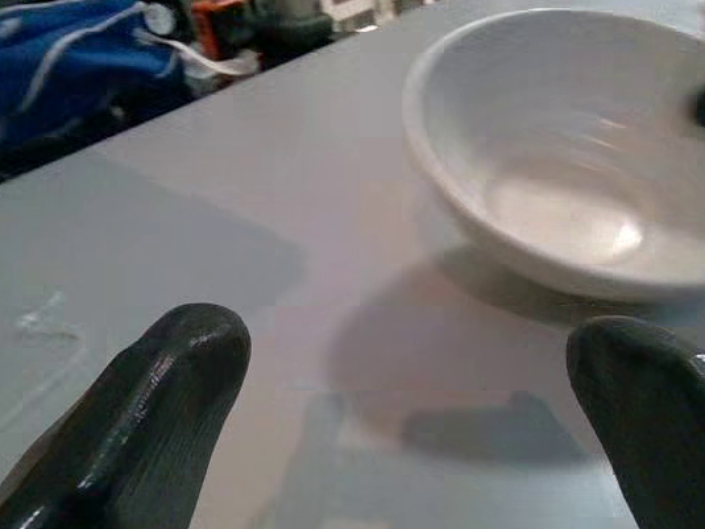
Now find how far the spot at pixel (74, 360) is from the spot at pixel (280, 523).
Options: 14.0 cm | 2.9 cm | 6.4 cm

14.0 cm

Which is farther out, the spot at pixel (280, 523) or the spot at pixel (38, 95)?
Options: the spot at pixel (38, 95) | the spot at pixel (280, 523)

the spot at pixel (38, 95)

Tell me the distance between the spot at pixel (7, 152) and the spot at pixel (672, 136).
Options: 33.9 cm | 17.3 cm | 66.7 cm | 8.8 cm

66.7 cm

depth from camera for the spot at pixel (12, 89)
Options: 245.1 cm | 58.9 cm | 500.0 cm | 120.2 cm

58.9 cm

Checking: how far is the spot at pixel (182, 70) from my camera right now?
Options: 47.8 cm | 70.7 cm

70.7 cm

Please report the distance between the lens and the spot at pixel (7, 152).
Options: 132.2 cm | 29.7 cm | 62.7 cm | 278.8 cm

62.7 cm

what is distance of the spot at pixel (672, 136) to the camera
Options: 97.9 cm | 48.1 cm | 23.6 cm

23.6 cm

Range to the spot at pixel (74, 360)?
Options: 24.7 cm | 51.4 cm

24.7 cm

